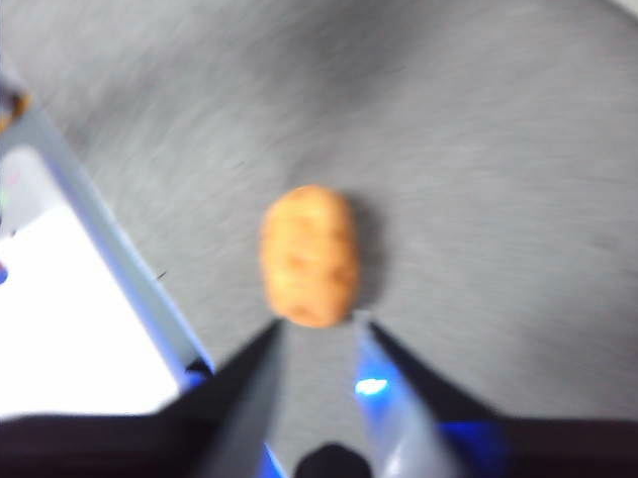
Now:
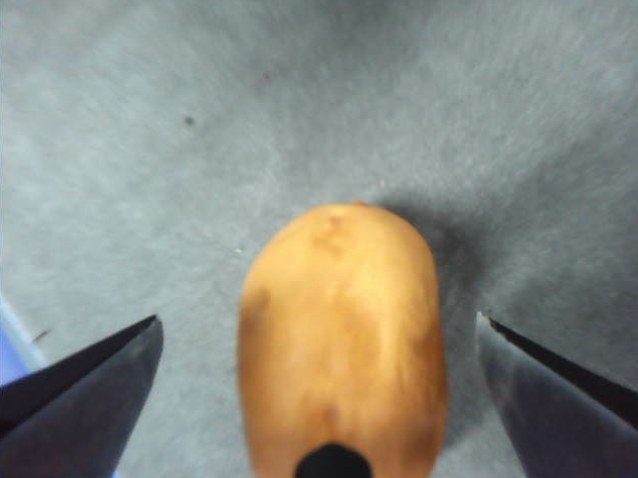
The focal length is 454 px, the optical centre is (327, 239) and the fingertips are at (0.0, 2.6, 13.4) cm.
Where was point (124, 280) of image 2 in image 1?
[205, 243]
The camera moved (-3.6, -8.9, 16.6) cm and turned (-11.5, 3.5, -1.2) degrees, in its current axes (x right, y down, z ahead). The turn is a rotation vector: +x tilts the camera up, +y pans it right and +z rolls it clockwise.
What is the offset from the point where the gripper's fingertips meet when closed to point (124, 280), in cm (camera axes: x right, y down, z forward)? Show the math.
Match in image 1: (205, 243)
Lens distortion: small
Corrected for the turn = (205, 243) rotated by (11.5, -3.5, 1.2) degrees = (173, 147)
Shift in y = 147 − 280 = -133 px
Pixels from centre = 147 − 239 = -92 px
Depth = (focal length × move down − pixels from centre × move ahead) / shift = (454 × (-8.9) − (-92) × 16.6) / (-133) = (-4040.6 − (-1527.2)) / (-133) = -2513.4 / (-133) = 18.9 cm
Right of the camera = (x − centre x) × depth / focal length = (124 − 327) × 18.9 / 454 = -8.5 cm
Down from the camera = (y − centre y) × depth / focal length = (280 − 239) × 18.9 / 454 = 1.7 cm
From the fingertips = (right, down, depth) − fingertips = (-8.5, 1.7, 18.9) − (0.0, 2.6, 13.4) = (-8.5, -0.9, 5.5) cm
Between the fingers? no
